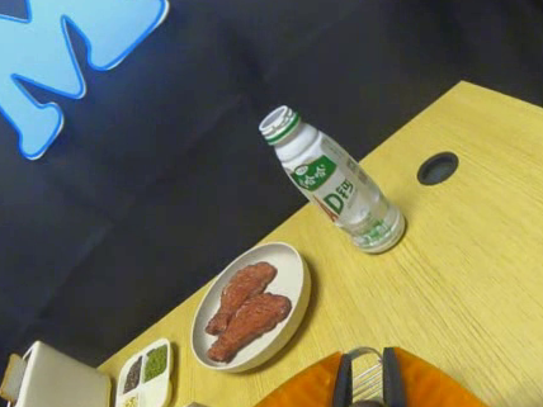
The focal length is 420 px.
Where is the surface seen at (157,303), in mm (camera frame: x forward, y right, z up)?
(707, -209, -201)

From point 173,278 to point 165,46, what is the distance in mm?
420

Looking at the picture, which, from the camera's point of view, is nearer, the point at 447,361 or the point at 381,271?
the point at 447,361

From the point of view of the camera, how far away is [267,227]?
659 millimetres

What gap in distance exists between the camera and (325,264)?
0.48m

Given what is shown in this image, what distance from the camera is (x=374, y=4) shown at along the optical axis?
20.92 inches

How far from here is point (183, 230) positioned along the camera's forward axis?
2.147 ft

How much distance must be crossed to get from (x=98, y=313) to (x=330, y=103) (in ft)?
1.94

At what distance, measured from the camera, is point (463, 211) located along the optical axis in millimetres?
363

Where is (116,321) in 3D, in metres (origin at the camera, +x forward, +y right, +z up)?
(0.718, -0.302, -0.248)

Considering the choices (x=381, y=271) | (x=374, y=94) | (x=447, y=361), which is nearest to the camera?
(x=447, y=361)

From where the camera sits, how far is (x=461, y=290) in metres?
0.30

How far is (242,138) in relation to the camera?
60.6 centimetres

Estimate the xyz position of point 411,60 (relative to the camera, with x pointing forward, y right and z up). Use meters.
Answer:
(0.570, 0.204, 0.251)

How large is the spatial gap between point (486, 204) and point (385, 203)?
3.86 inches

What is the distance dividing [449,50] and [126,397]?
0.81 metres

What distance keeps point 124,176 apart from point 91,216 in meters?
0.10

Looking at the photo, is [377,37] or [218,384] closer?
[218,384]

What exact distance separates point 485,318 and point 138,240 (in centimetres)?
54.0

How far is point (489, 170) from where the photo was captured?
37.0cm

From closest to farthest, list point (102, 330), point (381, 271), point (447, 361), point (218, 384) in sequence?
point (447, 361)
point (381, 271)
point (218, 384)
point (102, 330)

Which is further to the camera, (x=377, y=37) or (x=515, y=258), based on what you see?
(x=377, y=37)

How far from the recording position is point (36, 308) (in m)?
0.70
